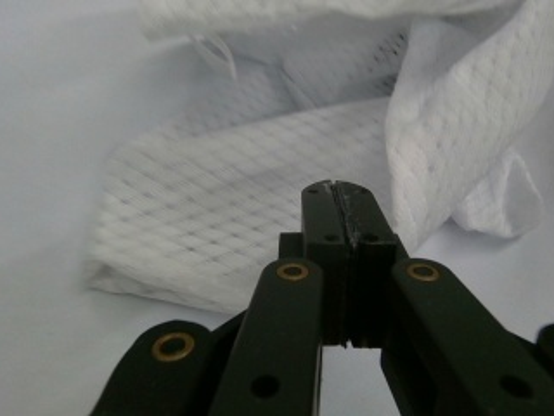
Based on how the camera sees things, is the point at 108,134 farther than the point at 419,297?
Yes

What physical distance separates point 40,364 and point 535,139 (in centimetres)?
27.6

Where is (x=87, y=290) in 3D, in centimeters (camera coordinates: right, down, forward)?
(-5.9, 2.6, 12.1)

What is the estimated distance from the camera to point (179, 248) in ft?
0.436

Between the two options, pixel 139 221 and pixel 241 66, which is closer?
pixel 139 221

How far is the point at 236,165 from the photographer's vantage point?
6.01 inches

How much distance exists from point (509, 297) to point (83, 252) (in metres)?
0.181

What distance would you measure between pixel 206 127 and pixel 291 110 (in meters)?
0.042

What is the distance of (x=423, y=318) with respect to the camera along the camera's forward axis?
0.186 ft

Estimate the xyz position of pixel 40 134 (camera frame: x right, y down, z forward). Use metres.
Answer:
(-0.084, -0.026, 0.137)

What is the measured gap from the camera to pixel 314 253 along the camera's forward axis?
7.7cm

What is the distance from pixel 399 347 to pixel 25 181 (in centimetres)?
12.8

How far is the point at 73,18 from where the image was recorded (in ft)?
0.532

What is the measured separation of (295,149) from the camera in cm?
16.3

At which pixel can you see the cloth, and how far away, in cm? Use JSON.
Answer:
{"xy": [215, 227], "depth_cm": 14.0}

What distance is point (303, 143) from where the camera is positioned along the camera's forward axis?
0.541ft

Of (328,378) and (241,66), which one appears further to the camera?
(241,66)

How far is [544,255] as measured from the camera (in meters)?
0.190
